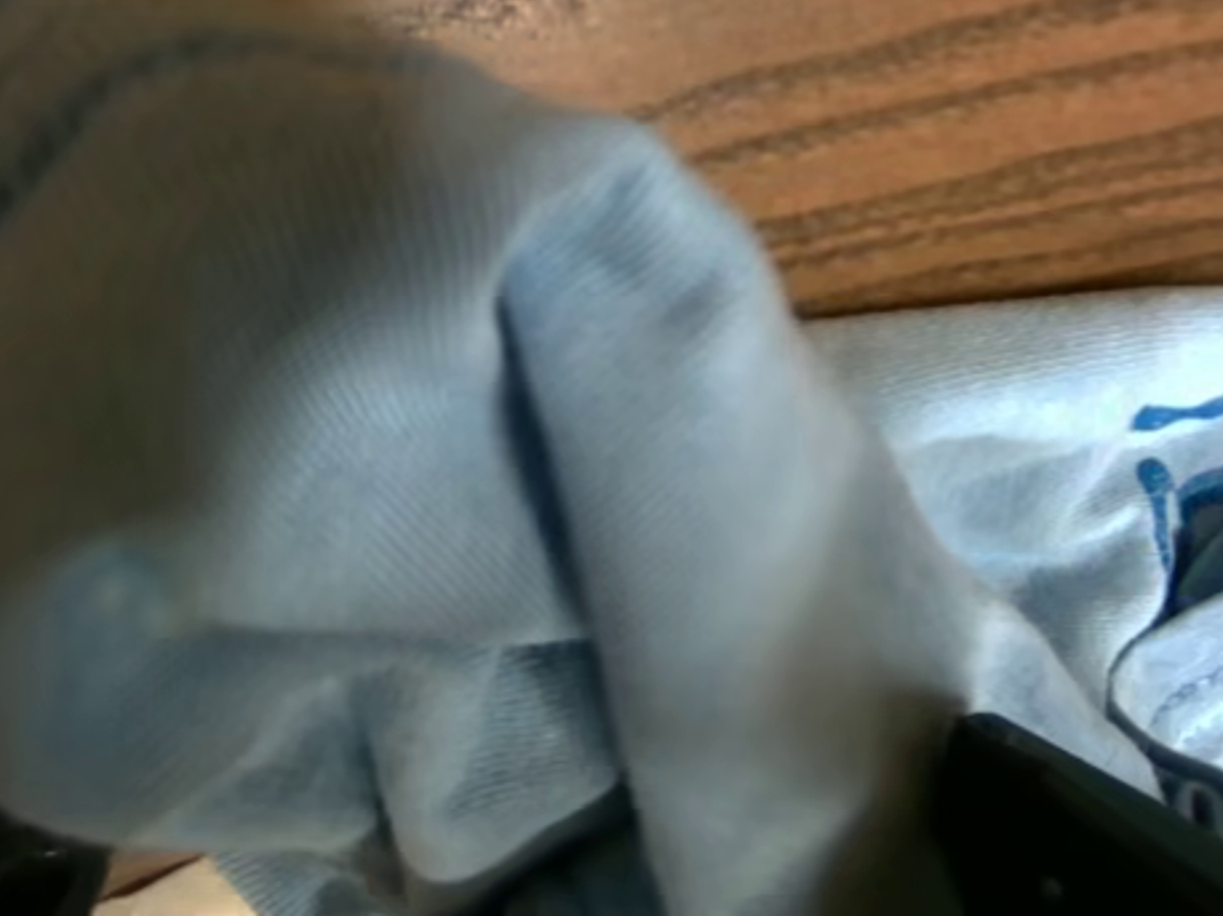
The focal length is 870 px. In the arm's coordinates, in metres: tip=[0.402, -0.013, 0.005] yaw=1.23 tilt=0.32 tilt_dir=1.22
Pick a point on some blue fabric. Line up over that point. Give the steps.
Blue fabric: pixel (351, 490)
Where the gripper would land: (531, 744)
Error right in the image ≈ -0.017 m
Error up in the image ≈ 0.043 m
Image right, in the arm's axes = (cos(yaw), sin(yaw)) = (cos(1.23), sin(1.23)) = (0.334, 0.942)
Image up, in the arm's axes = (-sin(yaw), cos(yaw)) = (-0.942, 0.334)
Move = error right × image right + error up × image up = -0.017 × (0.334, 0.942) + 0.043 × (-0.942, 0.334) = (-0.046, -0.002) m
New position = tip + move = (0.402, -0.013) + (-0.046, -0.002) = (0.356, -0.015) m
Distance to move = √((-0.046)² + (-0.002)²) = 0.046 m
Lined up before the move (within 0.02 m)? 0.046 ≥ 0.02, so no
